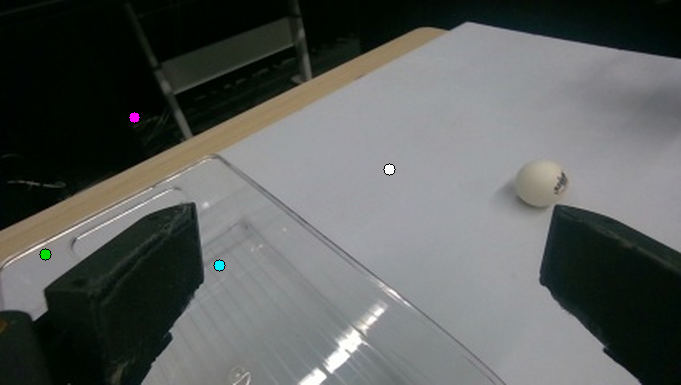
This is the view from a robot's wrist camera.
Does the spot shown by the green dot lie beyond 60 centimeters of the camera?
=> nope
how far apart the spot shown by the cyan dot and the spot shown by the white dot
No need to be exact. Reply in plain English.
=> The actual distance between the spot shown by the cyan dot and the spot shown by the white dot is close to 19 centimeters.
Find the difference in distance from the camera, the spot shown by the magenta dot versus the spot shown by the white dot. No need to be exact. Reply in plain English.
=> The depth of the spot shown by the magenta dot exceeds that of the spot shown by the white dot by 125 centimeters.
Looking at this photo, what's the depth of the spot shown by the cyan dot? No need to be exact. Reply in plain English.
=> The camera is separated from the spot shown by the cyan dot by 30 centimeters.
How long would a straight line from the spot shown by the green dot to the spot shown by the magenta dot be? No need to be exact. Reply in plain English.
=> Between the spot shown by the green dot and the spot shown by the magenta dot, the distance is 151 centimeters.
